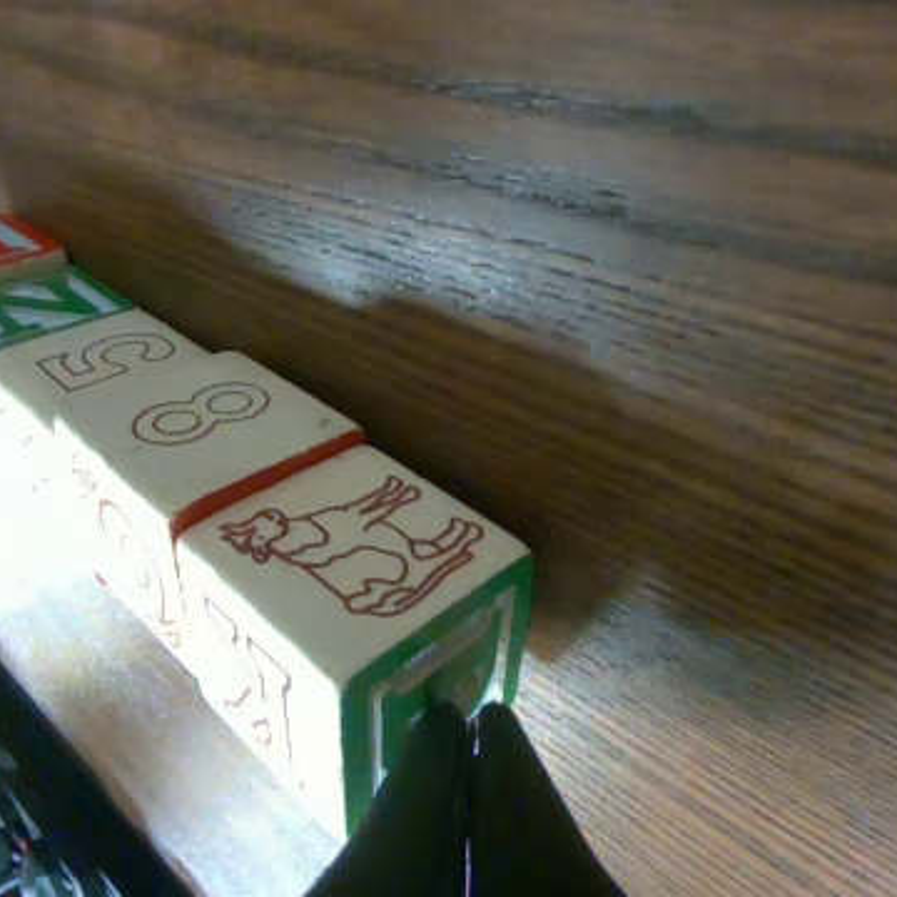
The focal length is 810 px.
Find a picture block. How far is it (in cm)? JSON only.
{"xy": [357, 584], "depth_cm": 8.8}
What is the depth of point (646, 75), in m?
0.068
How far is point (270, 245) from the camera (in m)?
0.114
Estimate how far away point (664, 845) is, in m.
0.106
